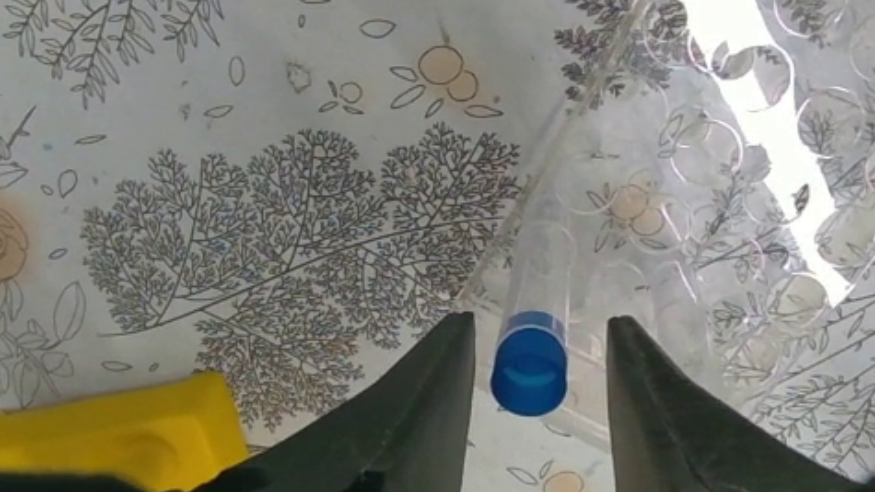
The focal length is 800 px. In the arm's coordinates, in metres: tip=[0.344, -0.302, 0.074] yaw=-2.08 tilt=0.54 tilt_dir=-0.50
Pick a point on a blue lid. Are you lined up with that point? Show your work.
Blue lid: pixel (529, 358)
Where the gripper would land: (541, 329)
Offset right in the image ≈ -0.001 m
Offset up in the image ≈ 0.003 m
Image right, in the arm's axes = (cos(yaw), sin(yaw)) = (cos(-2.08), sin(-2.08)) = (-0.487, -0.873)
Image up, in the arm's axes = (-sin(yaw), cos(yaw)) = (0.873, -0.487)
Move = offset right × image right + offset up × image up = -0.001 × (-0.487, -0.873) + 0.003 × (0.873, -0.487) = (0.003, -0.001) m
Target = tip + move = (0.344, -0.302) + (0.003, -0.001) = (0.347, -0.303) m
Length of the move = √(0.003² + (-0.001)²) = 0.003 m
Lined up (within 0.02 m)? 0.003 < 0.02, so yes
